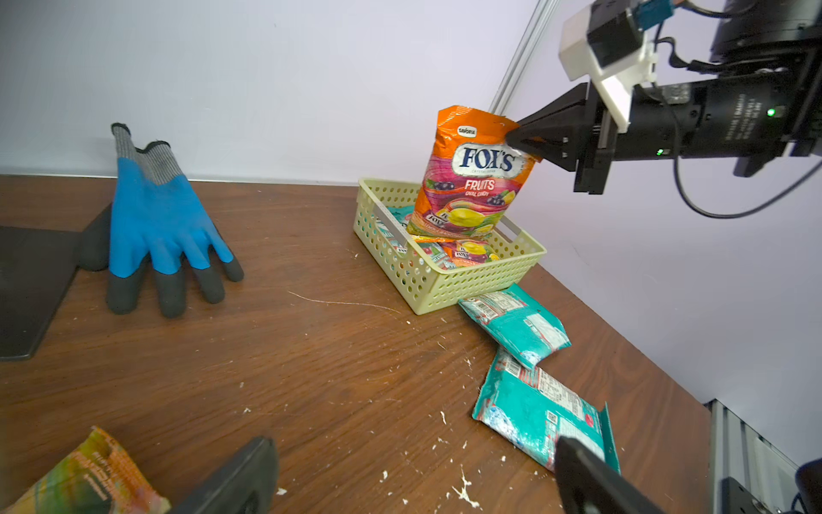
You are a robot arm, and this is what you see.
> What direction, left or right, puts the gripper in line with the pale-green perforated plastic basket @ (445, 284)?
The pale-green perforated plastic basket @ (445, 284)? right.
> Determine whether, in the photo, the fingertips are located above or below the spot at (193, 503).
In the photo, the fingertips are above the spot at (193, 503).
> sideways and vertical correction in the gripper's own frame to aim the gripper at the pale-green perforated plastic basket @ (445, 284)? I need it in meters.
It's 0.044 meters to the right and 0.089 meters down.
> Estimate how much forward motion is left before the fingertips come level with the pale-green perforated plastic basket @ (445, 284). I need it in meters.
0.271 meters more.
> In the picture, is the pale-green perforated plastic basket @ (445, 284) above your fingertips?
Yes.
